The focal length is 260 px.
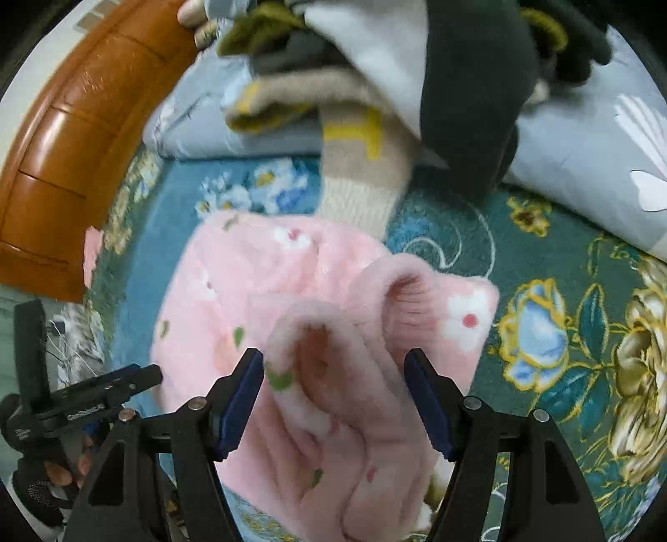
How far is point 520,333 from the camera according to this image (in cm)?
15.0

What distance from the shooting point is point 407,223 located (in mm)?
205

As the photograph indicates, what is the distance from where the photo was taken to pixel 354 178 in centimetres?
21.0

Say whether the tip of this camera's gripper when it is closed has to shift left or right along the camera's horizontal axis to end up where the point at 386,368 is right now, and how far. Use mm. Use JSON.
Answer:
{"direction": "right", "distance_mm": 24}

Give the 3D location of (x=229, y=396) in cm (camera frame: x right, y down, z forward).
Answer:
(-3.5, 3.8, 7.9)

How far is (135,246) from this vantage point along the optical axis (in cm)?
43.1

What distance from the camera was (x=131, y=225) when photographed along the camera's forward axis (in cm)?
46.9

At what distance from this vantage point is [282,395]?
0.11m

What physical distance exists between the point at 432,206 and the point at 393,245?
0.158ft

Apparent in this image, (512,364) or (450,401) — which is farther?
(512,364)

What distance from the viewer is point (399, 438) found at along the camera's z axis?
10.4cm

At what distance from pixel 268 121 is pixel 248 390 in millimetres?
255

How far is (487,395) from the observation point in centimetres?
15.2

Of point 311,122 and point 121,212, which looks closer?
point 311,122

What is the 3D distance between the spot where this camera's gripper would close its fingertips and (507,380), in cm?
13.2

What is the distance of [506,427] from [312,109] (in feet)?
0.94

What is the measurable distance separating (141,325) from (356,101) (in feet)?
1.50

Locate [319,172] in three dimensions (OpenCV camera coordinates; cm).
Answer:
(-1.3, -12.0, 25.7)

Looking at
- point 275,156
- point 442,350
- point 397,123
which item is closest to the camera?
point 442,350

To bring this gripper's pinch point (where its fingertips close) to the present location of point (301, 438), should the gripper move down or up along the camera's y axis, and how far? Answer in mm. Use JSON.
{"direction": "down", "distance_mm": 44}

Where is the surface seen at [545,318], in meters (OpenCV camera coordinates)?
(0.159, 0.025, 0.143)

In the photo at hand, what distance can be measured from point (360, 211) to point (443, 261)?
79mm

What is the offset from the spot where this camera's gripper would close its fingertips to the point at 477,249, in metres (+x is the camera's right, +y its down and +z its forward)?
(0.112, -0.064, 0.047)

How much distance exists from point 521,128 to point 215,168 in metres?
0.40

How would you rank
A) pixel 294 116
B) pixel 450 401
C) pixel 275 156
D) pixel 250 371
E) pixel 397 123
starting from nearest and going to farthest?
1. pixel 450 401
2. pixel 250 371
3. pixel 397 123
4. pixel 294 116
5. pixel 275 156

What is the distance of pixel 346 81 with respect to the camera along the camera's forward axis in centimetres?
15.6

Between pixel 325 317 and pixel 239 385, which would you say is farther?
pixel 325 317
